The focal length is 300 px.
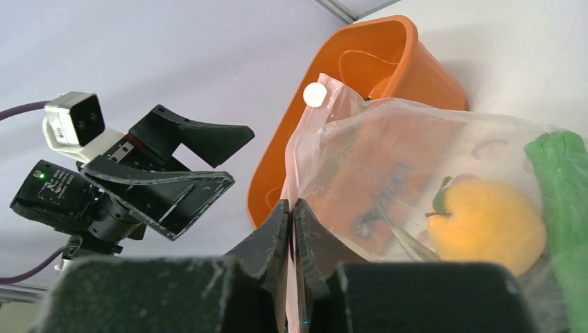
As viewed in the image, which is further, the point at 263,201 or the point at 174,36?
the point at 174,36

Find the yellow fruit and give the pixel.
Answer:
(485, 225)

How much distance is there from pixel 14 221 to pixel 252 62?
2.516ft

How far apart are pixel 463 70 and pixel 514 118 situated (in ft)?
0.48

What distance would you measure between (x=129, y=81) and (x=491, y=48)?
0.79 m

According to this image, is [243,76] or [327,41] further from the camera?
[243,76]

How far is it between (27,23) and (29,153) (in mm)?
302

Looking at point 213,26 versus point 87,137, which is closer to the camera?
point 87,137

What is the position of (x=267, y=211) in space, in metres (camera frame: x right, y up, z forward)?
(-0.051, -0.091, 0.629)

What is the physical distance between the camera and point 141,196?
0.27m

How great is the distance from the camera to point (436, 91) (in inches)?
16.39

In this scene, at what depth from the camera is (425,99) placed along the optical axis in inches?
16.14

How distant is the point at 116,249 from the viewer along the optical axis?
1.223 ft

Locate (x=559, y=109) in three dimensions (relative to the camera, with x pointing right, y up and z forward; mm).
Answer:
(312, 69, 338)

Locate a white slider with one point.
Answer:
[314, 94]

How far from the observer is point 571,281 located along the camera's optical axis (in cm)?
25.8

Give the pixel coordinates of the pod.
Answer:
(563, 184)

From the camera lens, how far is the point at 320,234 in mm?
96

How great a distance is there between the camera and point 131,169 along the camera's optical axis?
26.4 cm

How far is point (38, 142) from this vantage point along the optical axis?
73.4 cm
